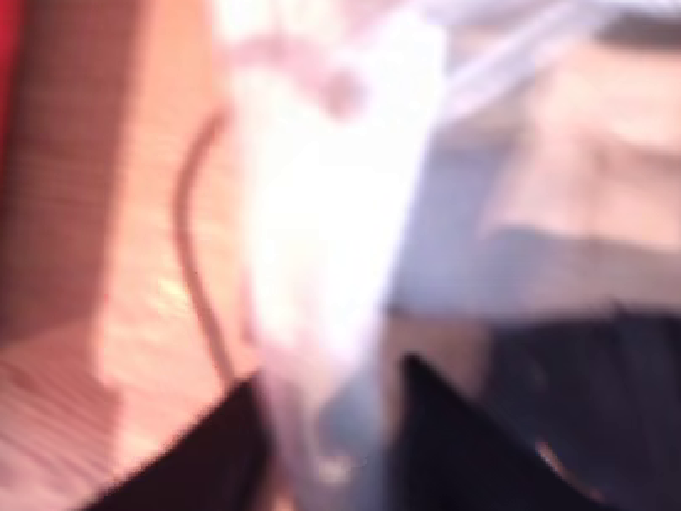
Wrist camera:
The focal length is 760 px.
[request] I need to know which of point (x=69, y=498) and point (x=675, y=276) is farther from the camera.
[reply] point (x=69, y=498)
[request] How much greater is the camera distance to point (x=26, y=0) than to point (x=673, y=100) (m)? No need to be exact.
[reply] 0.03 m
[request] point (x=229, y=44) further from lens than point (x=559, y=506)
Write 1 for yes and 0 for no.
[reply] 1
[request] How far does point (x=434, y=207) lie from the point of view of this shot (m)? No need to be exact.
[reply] 0.15 m
